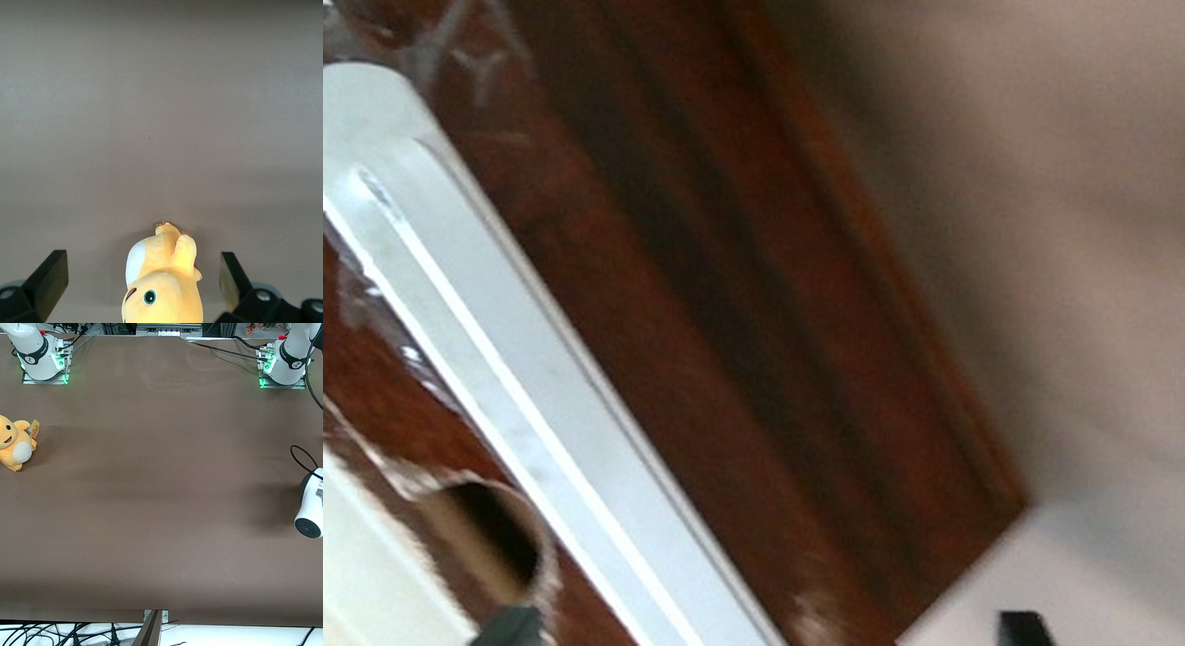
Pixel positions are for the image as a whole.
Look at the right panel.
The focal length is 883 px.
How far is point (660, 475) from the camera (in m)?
0.225
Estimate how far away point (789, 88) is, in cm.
35.5
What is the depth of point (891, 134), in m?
0.335
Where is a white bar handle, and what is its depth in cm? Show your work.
Position in the image: (548, 415)
Endpoints: (498, 456), (605, 379)
Size in the image = √((605 − 498)² + (456 − 379)²) = 132 px
Physical size ≈ 3.1 cm
Distance from the camera = focal length × physical size ÷ size in the image = 883 × 3.1 ÷ 132 = 20.7 cm
